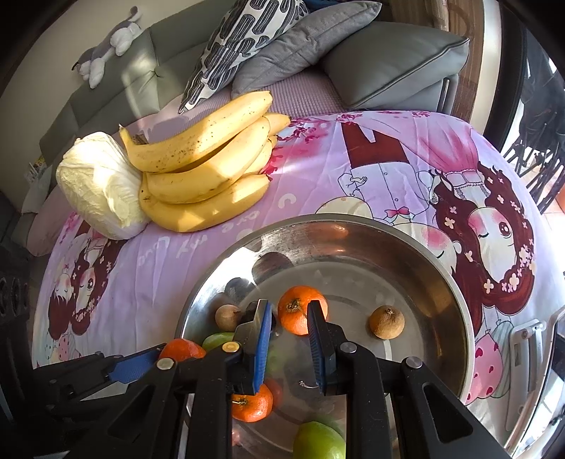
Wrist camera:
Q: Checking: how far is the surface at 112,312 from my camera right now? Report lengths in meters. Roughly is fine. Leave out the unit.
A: 0.22
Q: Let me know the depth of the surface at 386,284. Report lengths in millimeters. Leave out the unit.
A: 167
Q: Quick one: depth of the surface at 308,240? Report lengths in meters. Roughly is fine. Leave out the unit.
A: 0.18
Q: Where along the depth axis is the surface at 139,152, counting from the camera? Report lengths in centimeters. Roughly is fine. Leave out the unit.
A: 18
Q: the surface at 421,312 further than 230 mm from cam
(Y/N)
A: N
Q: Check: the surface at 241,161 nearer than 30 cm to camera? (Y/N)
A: Y
